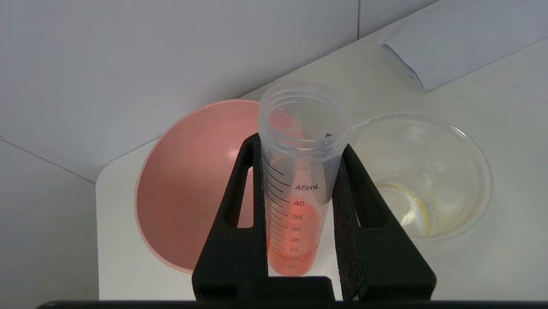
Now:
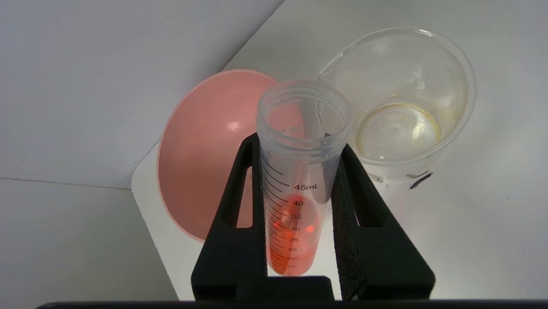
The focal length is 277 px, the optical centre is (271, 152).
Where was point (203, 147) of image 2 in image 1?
[195, 165]
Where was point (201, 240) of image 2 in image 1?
[165, 261]
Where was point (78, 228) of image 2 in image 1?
[16, 207]
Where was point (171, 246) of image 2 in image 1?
[118, 259]
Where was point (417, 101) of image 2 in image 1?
[414, 189]
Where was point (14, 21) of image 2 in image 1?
out of view
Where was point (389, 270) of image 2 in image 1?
on the gripper
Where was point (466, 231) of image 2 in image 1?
out of view
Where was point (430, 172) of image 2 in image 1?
hidden
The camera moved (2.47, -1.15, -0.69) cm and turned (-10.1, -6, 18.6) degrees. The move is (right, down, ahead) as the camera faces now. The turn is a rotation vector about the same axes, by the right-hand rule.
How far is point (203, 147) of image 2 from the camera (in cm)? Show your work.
Same point in image 1: (195, 165)
Lens distortion: small
With the camera's turn undone = (195, 165) rotated by (10.1, 6, -18.6) degrees = (225, 136)
Shift in x = 225 - 203 = 22 px
Pixels from centre = 225 - 271 = -46 px
Depth = (focal length * move right - pixels from centre * move ahead) / shift = (277 * 2.47 - (-46) * (-0.69)) / 22 = (684.19 - 31.74) / 22 = 652.45 / 22 = 29.7 cm
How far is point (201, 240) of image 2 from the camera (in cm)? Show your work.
Same point in image 1: (165, 261)
Lens distortion: small
With the camera's turn undone = (165, 261) rotated by (10.1, 6, -18.6) degrees = (231, 227)
Shift in x = 231 - 201 = 30 px
Pixels from centre = 231 - 271 = -40 px
Depth = (focal length * move right - pixels from centre * move ahead) / shift = (277 * 2.47 - (-40) * (-0.69)) / 30 = (684.19 - 27.6) / 30 = 656.59 / 30 = 21.9 cm
